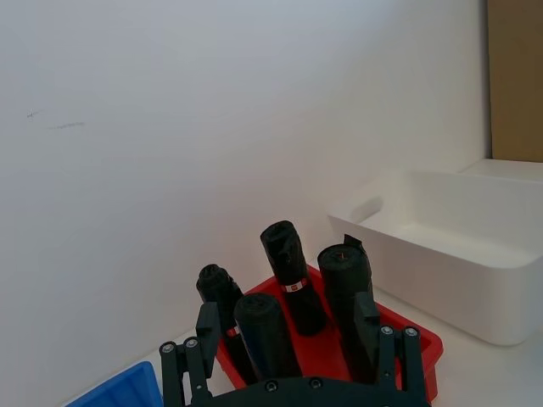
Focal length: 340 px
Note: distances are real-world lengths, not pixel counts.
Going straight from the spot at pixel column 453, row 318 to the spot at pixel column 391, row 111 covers 16.6 inches.
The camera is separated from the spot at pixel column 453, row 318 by 15.2 inches.
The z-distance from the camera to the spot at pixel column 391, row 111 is 26.2 inches.
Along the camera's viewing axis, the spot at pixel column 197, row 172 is 19.6 inches out.
